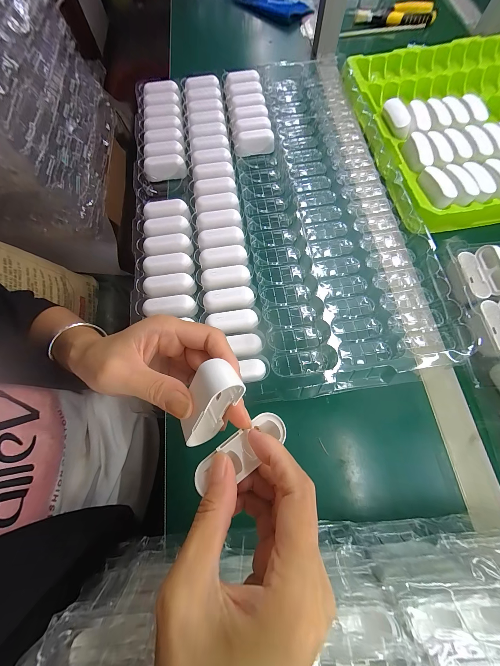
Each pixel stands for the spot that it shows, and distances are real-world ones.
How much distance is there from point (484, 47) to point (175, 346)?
786mm

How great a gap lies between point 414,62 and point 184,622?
818 millimetres

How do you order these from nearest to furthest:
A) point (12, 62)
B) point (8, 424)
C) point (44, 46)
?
point (8, 424) < point (12, 62) < point (44, 46)

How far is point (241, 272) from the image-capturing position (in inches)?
11.60

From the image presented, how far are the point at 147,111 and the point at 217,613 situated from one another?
0.60m

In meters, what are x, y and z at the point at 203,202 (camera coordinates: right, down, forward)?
(-0.067, -0.186, 0.335)

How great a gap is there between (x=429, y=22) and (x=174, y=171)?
25.93 inches

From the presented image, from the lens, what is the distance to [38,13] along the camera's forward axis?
0.56 metres

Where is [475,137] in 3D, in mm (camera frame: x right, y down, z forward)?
(337, -293, 350)

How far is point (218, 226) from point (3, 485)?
1.083 feet

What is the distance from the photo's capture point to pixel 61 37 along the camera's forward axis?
2.198 feet

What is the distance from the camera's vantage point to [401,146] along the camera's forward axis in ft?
1.20

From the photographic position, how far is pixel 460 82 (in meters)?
0.42

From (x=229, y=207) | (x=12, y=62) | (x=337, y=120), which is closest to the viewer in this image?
(x=229, y=207)

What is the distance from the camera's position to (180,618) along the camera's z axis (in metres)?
0.10

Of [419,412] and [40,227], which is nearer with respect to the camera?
[419,412]

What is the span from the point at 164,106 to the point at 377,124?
35.8 centimetres

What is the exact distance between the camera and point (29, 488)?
0.621 ft

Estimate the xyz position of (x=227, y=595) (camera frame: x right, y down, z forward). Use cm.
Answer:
(-1.0, 11.5, 10.2)

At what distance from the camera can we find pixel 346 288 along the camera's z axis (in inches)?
12.35

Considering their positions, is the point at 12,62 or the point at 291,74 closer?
the point at 291,74

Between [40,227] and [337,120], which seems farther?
[40,227]

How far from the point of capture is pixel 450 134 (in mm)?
355
